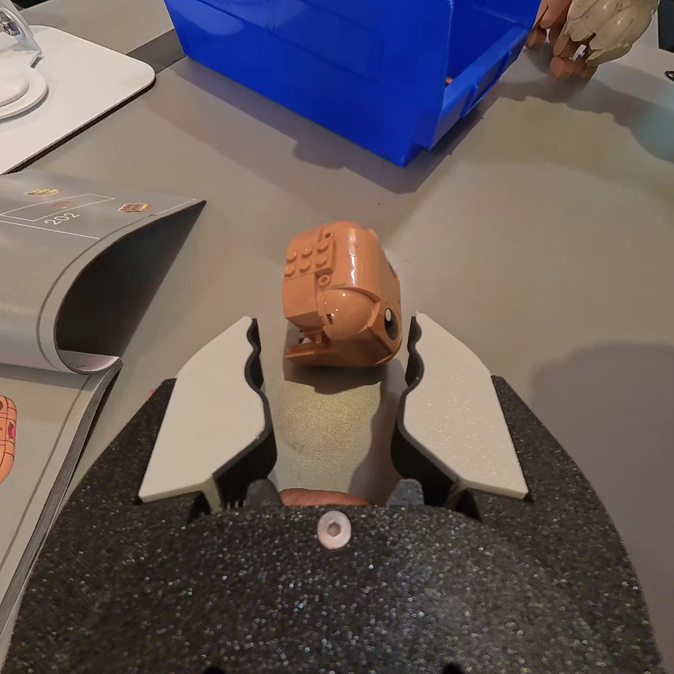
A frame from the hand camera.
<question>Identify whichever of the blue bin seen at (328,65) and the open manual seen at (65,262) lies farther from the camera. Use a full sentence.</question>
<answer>Ranking the blue bin seen at (328,65) and the open manual seen at (65,262) by depth, the farther comes out as the blue bin.</answer>
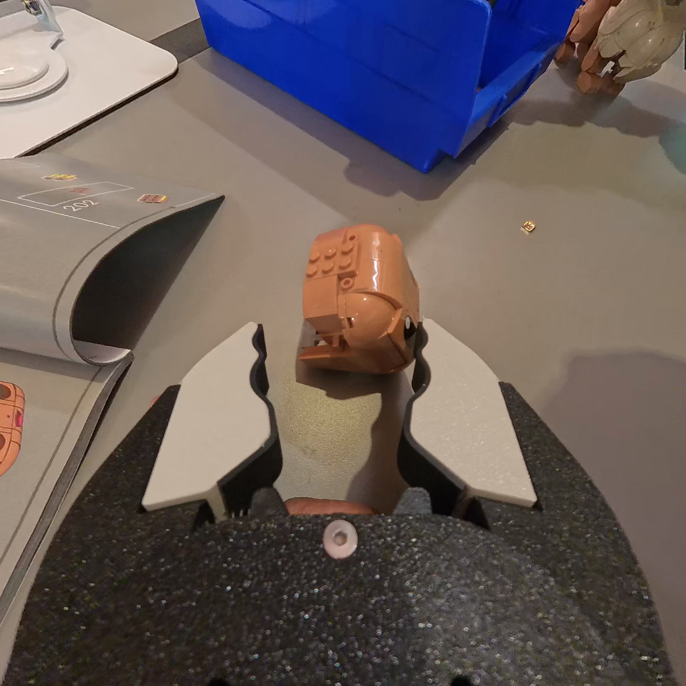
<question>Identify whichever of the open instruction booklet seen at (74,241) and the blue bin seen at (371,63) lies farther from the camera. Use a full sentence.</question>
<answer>Ranking the open instruction booklet seen at (74,241) and the blue bin seen at (371,63) by depth, the farther comes out as the blue bin.</answer>
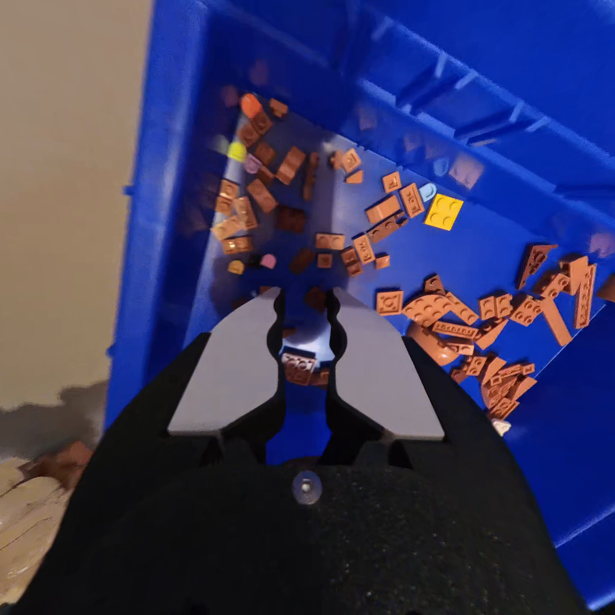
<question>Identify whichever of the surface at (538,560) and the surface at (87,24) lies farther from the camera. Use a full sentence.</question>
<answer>Ranking the surface at (538,560) and the surface at (87,24) by depth, the farther comes out as the surface at (87,24).</answer>
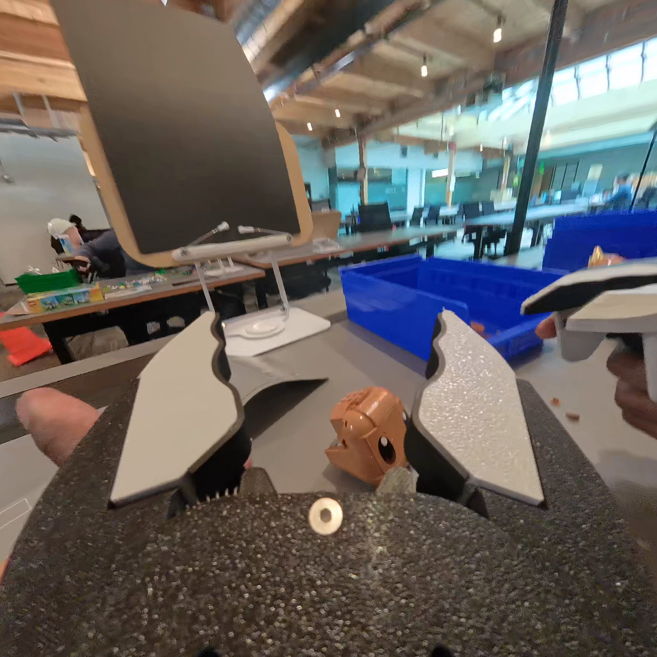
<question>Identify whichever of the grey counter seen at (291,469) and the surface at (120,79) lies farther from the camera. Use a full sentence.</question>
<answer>Ranking the grey counter seen at (291,469) and the surface at (120,79) by depth, the farther comes out as the surface at (120,79).</answer>
